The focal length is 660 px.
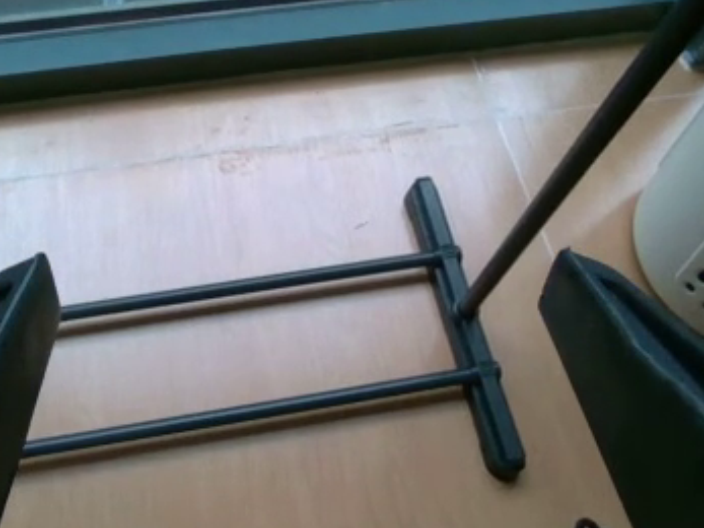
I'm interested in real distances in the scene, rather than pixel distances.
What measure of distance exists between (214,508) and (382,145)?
0.56 meters

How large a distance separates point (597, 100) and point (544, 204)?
55.0cm

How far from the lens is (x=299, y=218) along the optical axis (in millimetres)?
920

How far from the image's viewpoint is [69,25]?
3.096 feet

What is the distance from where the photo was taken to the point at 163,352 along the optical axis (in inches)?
31.62

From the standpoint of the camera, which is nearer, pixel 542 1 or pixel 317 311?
pixel 317 311

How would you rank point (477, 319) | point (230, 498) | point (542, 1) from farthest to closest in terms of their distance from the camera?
1. point (542, 1)
2. point (477, 319)
3. point (230, 498)

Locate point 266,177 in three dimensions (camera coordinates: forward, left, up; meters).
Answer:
(0.943, 0.124, 0.123)

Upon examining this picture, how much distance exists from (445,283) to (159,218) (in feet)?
1.29

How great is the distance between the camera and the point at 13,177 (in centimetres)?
88.2

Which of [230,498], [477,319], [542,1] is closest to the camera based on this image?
[230,498]

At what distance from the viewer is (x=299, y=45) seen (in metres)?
1.00

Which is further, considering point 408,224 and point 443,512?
point 408,224

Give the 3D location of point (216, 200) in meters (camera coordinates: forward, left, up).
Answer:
(0.912, 0.191, 0.090)

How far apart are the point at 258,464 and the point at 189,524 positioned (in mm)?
105

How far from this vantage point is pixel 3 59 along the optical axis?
90.0cm

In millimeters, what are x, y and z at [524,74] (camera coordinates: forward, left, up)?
(1108, -265, 298)

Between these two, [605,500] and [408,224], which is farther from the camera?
[408,224]

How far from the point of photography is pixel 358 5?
3.424 feet

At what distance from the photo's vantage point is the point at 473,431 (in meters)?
0.82

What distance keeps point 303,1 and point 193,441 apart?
67.5 centimetres

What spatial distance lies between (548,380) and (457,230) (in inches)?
9.23

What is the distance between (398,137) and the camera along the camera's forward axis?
3.321 feet
